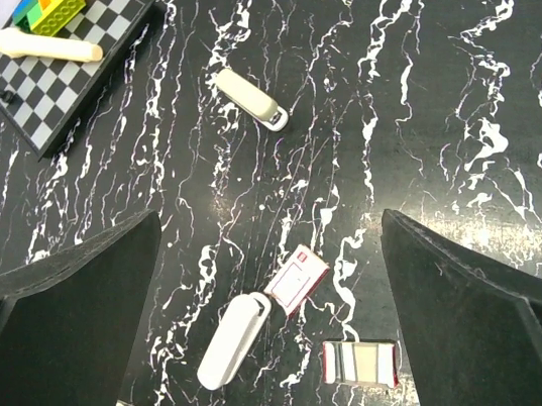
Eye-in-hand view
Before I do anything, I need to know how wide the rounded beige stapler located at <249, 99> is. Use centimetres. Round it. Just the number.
3
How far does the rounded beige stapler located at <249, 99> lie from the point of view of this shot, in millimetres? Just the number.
464
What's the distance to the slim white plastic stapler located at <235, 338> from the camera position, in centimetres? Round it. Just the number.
40
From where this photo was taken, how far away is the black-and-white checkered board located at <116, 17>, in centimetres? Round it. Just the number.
64
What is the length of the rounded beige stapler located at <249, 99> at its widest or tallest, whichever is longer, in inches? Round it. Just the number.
4
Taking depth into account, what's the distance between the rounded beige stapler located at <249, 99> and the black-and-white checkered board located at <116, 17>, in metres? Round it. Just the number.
0.33
